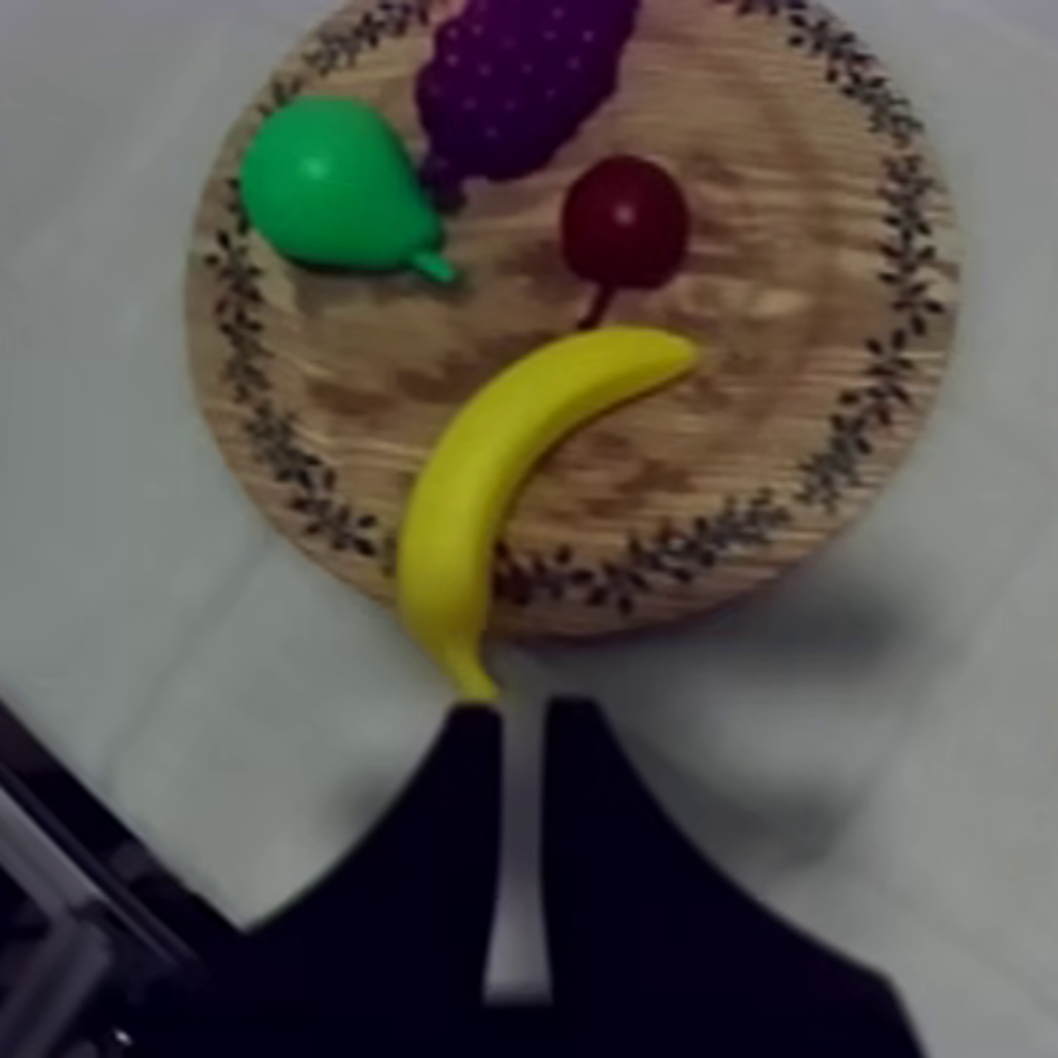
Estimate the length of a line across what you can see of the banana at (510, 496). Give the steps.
Real span ≈ 12.5 cm
Edges: (422, 646), (608, 330)
Apparent span = √((608 − 422)² + (646 − 330)²) = 367 px
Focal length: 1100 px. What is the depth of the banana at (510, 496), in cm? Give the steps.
Depth = focal length × real span / apparent span = 1100 × 12.5 / 367 = 37.5 cm
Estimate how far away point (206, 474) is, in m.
0.42
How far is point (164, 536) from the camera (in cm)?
41.3
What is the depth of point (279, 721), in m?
0.40
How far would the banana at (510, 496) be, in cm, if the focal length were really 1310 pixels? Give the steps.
Depth = focal length × real span / apparent span = 1310 × 12.5 / 367 = 44.6 cm
